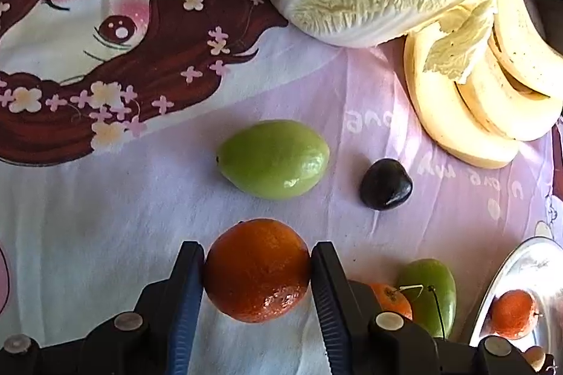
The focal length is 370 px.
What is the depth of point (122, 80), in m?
0.180
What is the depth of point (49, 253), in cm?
14.1
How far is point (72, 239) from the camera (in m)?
0.147
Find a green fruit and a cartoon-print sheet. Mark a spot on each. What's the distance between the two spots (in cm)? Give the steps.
Green fruit: at (277, 158), depth: about 16.8 cm
Cartoon-print sheet: at (22, 43), depth: about 16.4 cm
Gap across the image: about 14.9 cm
Depth gap = 16.8 - 16.4 = 0.4 cm
Distance = sqrt(gap across the image^2 + depth gap^2) = sqrt(14.9^2 + 0.4^2) = 14.9 cm
